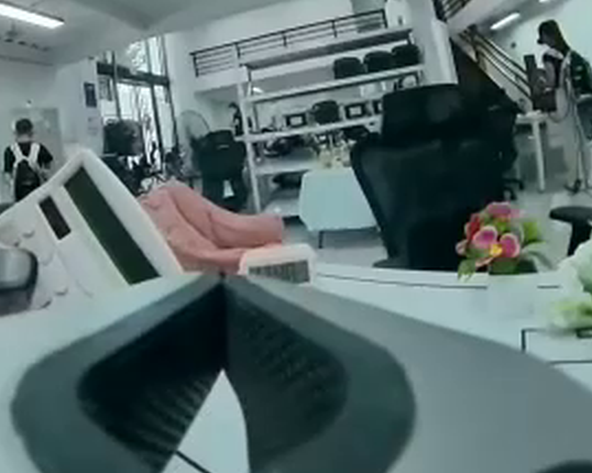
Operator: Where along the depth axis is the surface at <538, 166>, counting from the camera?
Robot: 301 cm from the camera.
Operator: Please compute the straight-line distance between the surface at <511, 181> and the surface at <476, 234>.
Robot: Around 344 cm.
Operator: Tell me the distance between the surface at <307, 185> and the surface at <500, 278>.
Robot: Roughly 235 cm.
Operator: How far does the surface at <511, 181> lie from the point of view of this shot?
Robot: I'd say 322 cm.
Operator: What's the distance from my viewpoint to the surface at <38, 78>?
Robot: Its depth is about 325 cm.
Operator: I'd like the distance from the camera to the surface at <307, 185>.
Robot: Its depth is about 272 cm.
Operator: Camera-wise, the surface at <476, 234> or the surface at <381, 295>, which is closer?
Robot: Looks like the surface at <476, 234>.
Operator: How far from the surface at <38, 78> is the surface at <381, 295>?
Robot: That's roughly 490 cm.
